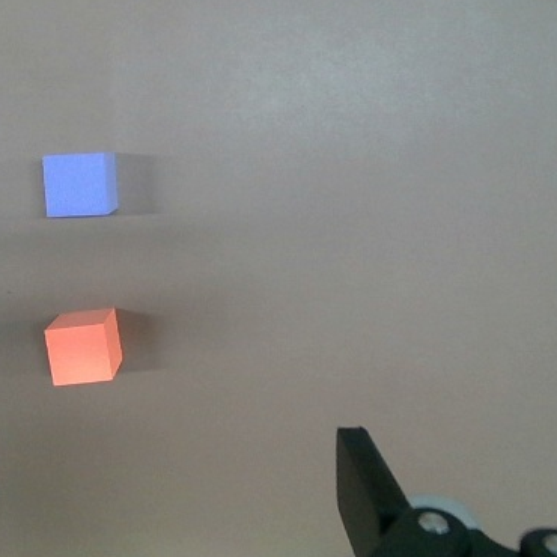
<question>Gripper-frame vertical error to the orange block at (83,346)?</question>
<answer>11 cm down</answer>
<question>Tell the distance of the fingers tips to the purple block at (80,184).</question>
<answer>42 cm</answer>
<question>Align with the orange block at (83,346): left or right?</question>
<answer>Left</answer>
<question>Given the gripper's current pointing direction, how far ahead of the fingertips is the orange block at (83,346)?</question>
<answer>41 cm</answer>
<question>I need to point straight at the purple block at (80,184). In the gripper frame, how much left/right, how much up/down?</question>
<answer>10 cm to the left, 5 cm up</answer>
